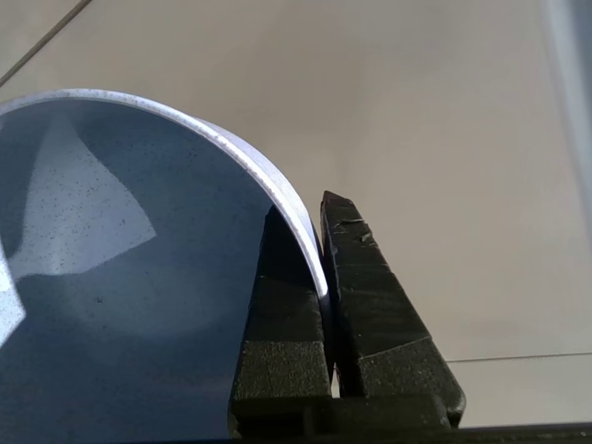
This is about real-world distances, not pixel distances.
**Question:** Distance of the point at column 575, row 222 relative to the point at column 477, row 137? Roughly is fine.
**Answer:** Roughly 7cm.

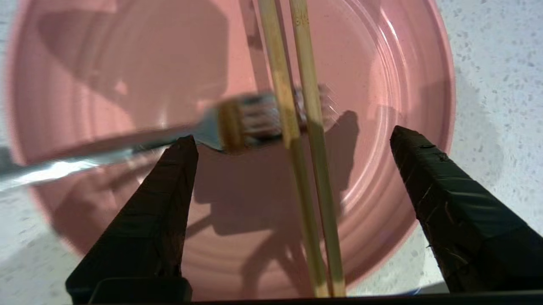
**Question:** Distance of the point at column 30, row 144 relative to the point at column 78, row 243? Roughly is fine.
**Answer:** Roughly 6cm.

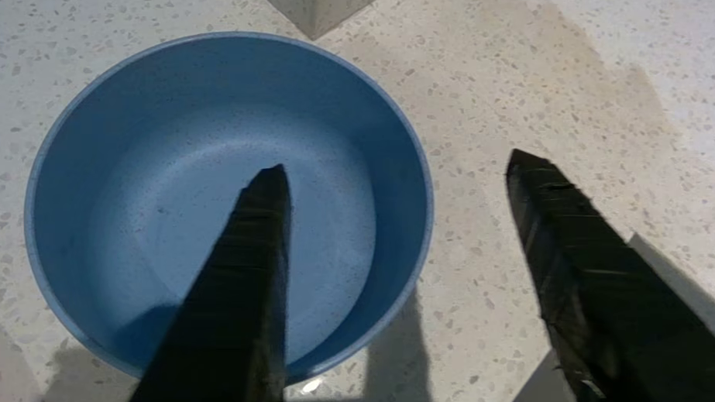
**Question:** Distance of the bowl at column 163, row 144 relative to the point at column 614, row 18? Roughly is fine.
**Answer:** Roughly 28cm.

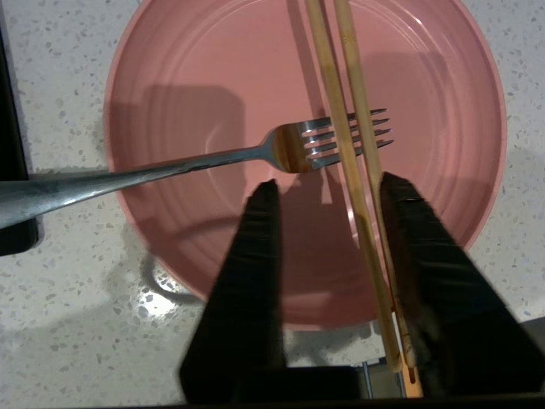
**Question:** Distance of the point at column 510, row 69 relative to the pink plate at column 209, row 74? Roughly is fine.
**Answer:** Roughly 18cm.

